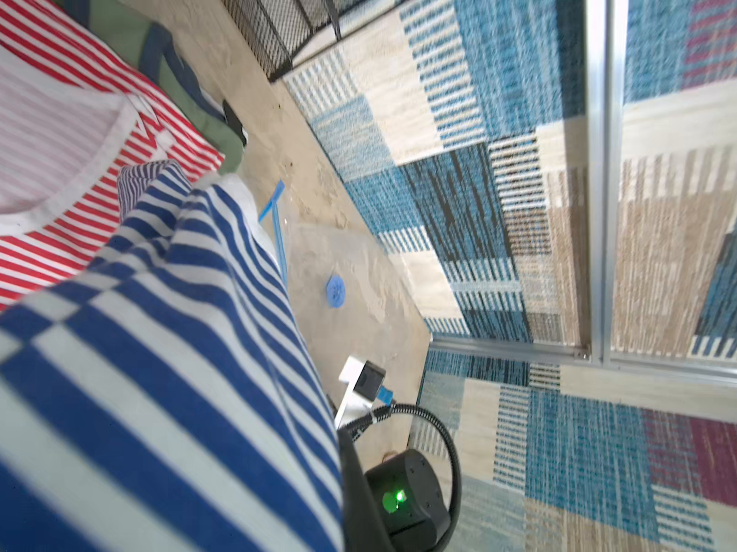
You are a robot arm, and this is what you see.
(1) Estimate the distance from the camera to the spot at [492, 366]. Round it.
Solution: The depth is 35 in.
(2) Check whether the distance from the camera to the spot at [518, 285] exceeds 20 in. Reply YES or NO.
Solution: YES
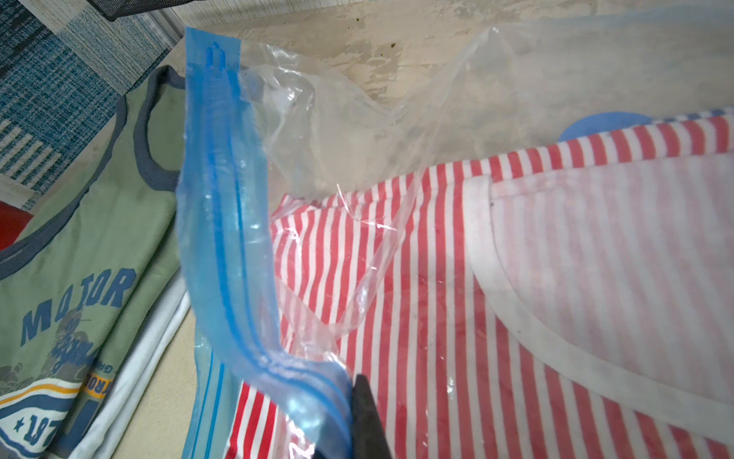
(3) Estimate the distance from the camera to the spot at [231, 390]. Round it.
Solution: The depth is 7 in.
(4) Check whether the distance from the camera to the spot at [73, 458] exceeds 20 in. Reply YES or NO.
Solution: NO
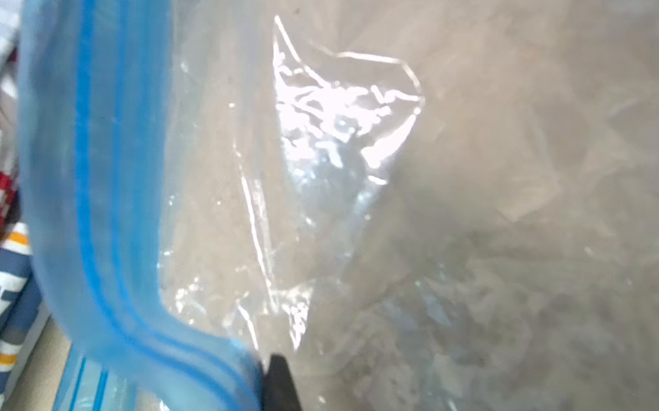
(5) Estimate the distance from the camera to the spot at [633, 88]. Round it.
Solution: The depth is 4 in.
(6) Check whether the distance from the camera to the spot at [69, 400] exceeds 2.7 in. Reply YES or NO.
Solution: YES
